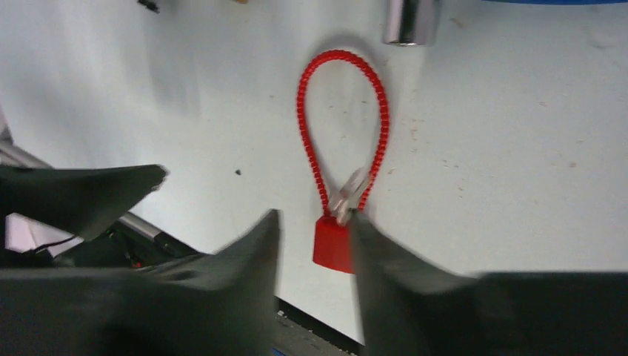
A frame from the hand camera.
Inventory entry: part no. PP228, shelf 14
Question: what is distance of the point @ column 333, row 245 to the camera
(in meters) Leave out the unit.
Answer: 0.209

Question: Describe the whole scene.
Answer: A red ribbed cable forms a loop on a pale, marked surface, with its ends meeting at a red block and a small shiny piece beside it. Blurry dark gripper fingers reach in from the bottom, and another dark object juts in from the left. Part of a silver cylinder and a strip of blue are visible along the top edge.

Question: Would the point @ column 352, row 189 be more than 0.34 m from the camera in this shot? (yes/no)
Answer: no

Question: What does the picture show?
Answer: A looped red ribbed cable with a red block at its end lies on a pale, speckled surface, with dark gripper fingers in front of it.

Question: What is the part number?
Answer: The part number is PP228.

